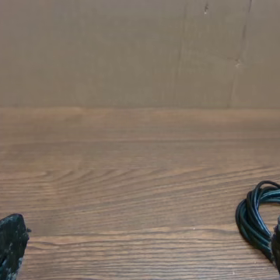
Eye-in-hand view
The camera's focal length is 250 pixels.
fingertip-to-coil at <277, 210> distance: 30.9 cm.
